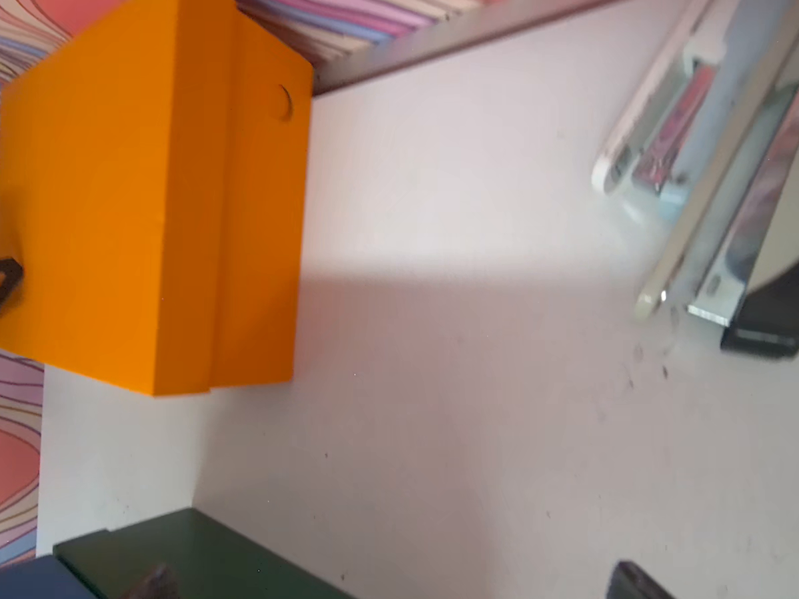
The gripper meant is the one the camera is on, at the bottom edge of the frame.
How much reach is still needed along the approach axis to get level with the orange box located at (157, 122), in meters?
0.251 meters
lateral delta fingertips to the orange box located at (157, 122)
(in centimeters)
left: 15.8 centimeters
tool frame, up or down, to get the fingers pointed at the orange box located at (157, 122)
up
